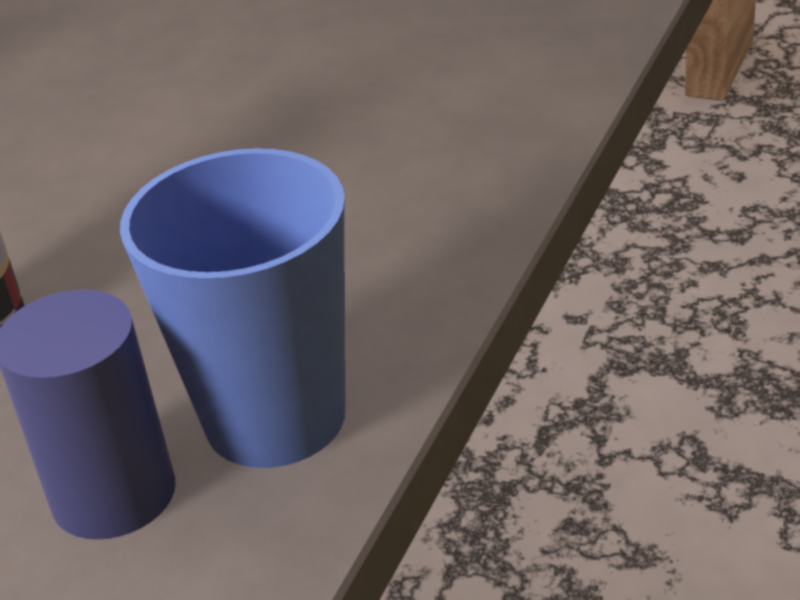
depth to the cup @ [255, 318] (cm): 47.2
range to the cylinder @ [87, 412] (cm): 47.0
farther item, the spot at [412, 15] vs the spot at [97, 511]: spot at [412, 15]
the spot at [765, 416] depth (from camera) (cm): 148.4
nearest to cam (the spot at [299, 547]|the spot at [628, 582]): spot at [299, 547]
